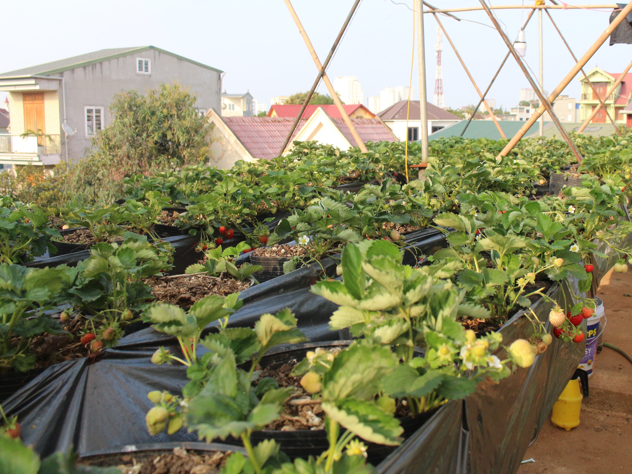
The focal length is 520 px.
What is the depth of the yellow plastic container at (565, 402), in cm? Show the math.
Opposite edges: (573, 379), (567, 430)
True size: about 32.4 cm
Apparent size = sqrt((573 - 567)^2 + (430 - 379)^2) = 51 px
Depth = focal length * true size / apparent size = 520 * 32.4 / 51 = 330.4 cm
